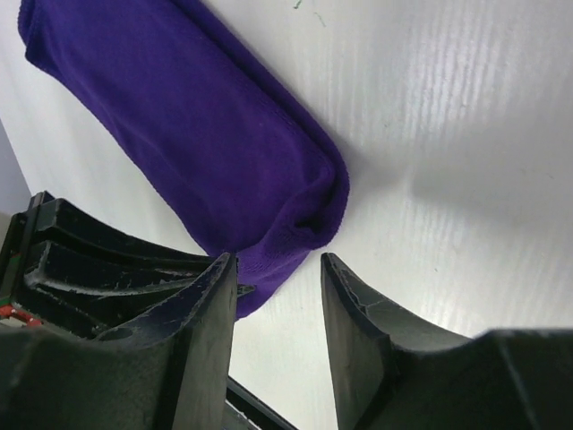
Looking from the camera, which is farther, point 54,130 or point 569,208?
point 54,130

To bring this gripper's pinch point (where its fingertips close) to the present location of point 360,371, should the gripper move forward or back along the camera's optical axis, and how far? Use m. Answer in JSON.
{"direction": "back", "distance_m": 0.076}

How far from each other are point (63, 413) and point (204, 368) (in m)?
0.049

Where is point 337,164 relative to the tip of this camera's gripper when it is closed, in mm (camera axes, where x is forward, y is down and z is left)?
(30, -41, -27)

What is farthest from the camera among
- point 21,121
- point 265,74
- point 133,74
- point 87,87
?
point 21,121

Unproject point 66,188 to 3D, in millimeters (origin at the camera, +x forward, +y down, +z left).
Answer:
(482, -33, 277)

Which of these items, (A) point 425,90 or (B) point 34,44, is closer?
(A) point 425,90

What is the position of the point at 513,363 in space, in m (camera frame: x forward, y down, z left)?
(0.032, 0.012, -0.019)

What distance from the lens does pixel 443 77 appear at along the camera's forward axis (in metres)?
0.136

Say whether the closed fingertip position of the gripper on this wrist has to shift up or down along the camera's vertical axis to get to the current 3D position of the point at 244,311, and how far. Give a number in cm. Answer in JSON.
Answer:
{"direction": "down", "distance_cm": 4.9}

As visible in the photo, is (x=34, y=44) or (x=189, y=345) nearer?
(x=189, y=345)

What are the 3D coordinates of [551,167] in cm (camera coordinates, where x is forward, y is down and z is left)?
(12.4, -1.5, -8.5)

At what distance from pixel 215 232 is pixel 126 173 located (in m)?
0.134

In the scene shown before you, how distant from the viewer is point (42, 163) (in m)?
0.514

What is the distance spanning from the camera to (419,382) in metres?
0.049

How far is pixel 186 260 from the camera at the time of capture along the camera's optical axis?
0.231 m

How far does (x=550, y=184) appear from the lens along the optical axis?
12.6 cm

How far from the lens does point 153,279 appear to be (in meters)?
0.213

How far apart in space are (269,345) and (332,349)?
0.634 ft

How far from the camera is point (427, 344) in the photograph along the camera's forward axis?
0.065 metres

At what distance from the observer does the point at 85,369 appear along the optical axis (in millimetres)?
41

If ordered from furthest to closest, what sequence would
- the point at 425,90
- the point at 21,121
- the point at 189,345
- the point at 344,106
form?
1. the point at 21,121
2. the point at 344,106
3. the point at 425,90
4. the point at 189,345

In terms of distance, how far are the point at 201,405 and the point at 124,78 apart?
0.245 m

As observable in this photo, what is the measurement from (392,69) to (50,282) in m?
0.172

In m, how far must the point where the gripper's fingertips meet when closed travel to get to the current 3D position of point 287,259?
0.063

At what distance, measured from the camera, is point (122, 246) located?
0.213 meters

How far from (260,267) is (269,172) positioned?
2.17 inches
